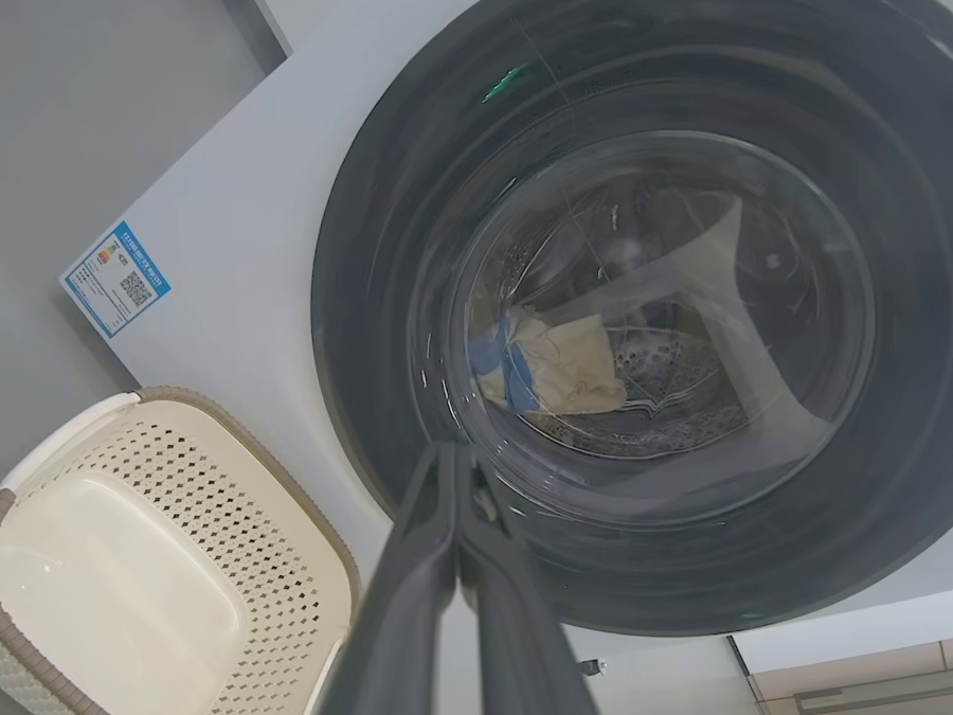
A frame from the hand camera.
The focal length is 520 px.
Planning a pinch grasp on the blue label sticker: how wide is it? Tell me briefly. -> Around 2 inches across.
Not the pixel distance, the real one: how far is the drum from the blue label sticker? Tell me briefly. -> Looks like 16 inches.
